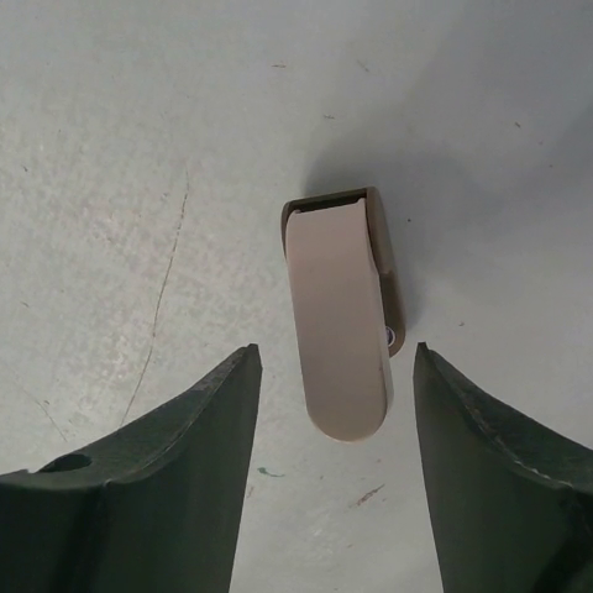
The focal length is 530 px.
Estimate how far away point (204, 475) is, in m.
0.089
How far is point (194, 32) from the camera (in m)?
0.145
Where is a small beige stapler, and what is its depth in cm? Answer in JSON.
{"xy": [345, 316], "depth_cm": 13.6}
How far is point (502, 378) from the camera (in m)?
0.199
